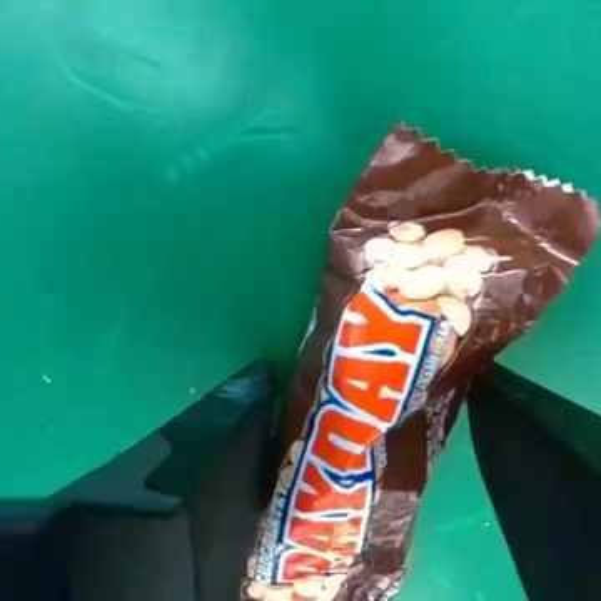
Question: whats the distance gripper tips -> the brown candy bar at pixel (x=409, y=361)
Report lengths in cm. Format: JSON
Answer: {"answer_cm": 3.2}

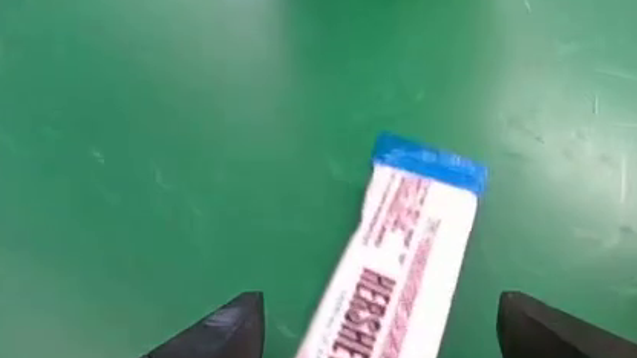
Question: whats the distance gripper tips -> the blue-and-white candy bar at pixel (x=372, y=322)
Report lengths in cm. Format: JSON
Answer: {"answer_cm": 1.2}

